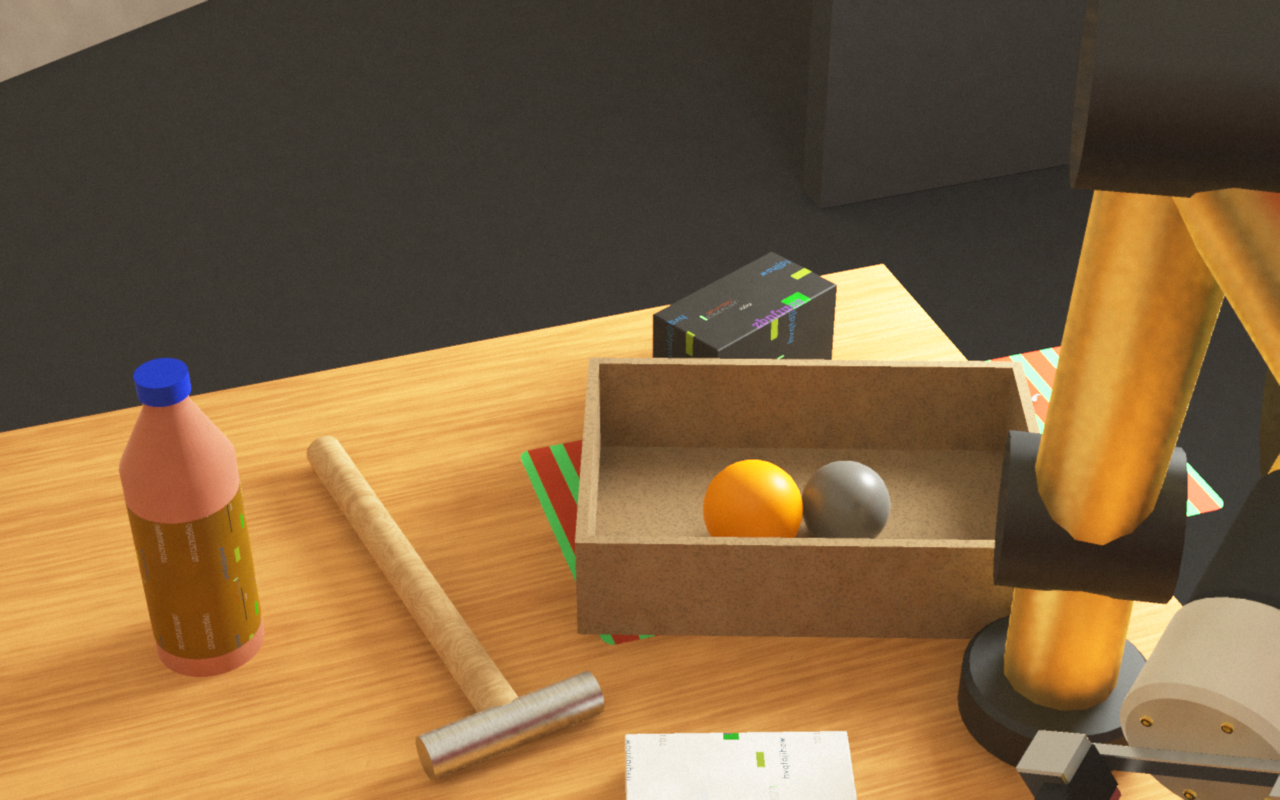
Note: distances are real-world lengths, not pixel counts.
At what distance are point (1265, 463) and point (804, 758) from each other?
334mm

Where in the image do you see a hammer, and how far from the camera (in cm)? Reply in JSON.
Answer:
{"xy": [451, 638], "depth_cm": 112.2}

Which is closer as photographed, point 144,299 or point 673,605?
point 673,605

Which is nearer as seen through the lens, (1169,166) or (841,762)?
(1169,166)

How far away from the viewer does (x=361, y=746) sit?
108.3cm

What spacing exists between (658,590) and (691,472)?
16.9 cm

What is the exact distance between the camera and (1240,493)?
261.9 cm

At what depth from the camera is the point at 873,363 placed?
1272 millimetres

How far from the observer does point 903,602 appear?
1.139 m

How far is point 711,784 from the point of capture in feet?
3.347

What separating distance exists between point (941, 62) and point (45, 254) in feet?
5.188

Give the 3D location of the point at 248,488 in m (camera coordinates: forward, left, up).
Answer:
(1.282, 0.273, -0.062)

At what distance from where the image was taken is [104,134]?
352.2 cm

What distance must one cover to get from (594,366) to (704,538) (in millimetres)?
198

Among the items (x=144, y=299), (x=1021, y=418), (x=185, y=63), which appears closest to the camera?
(x=1021, y=418)

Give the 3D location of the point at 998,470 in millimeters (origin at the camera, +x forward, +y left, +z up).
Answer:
(1291, -252, -50)

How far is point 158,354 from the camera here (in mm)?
2912

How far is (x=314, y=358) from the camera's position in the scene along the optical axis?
290.2 centimetres

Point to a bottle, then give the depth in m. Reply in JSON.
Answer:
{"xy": [189, 529], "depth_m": 1.064}
